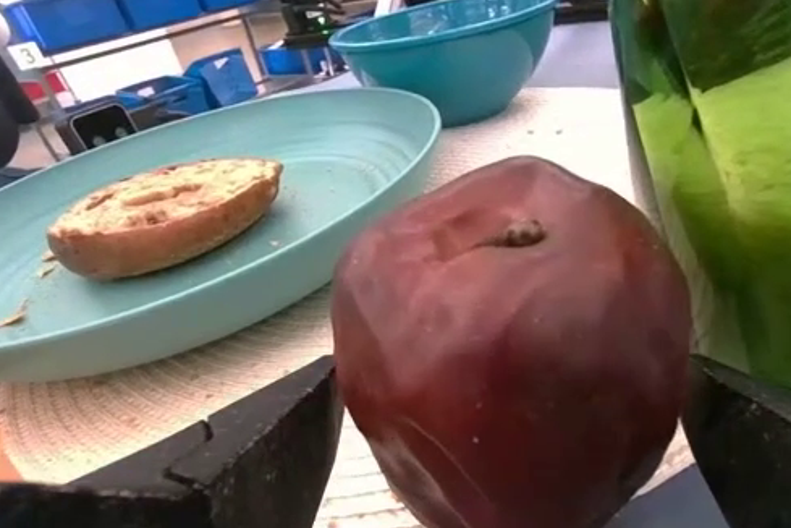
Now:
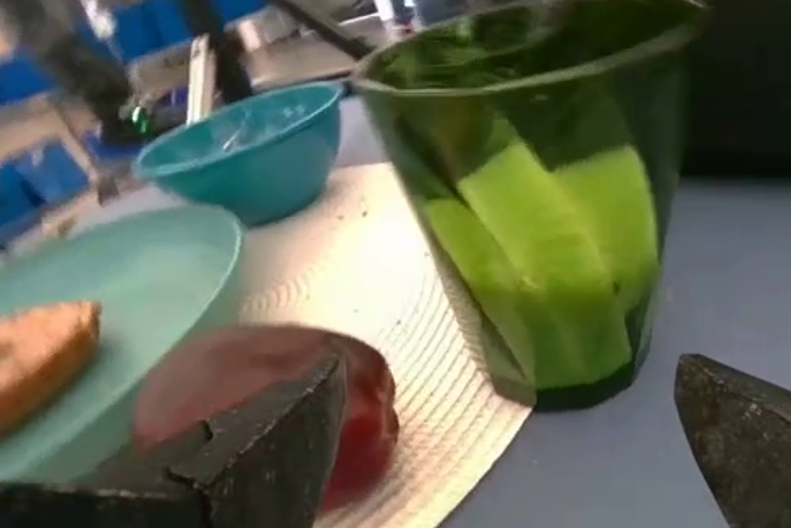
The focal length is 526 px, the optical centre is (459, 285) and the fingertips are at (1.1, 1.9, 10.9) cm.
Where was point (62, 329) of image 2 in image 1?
[246, 181]
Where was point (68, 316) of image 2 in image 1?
[252, 171]
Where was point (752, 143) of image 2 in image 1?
out of view
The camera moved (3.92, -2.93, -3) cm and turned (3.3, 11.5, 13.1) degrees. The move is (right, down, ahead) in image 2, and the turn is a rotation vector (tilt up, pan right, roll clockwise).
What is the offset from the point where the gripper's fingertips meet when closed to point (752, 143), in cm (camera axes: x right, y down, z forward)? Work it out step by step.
Same point in image 1: out of view, so can't triangulate
Estimated depth ≈ 24.0 cm
Right of the camera = (x - centre x) · depth / focal length = (752 - 459) · 24.0 / 526 = 13.4 cm
Down from the camera = (y - centre y) · depth / focal length = (143 - 285) · 24.0 / 526 = -6.5 cm
Offset = (right, down, depth) - fingertips = (13.4, -6.5, 24.0) - (1.1, 1.9, 10.9) = (12.3, -8.4, 13.1) cm
Would closing now pinch that exact spot? no
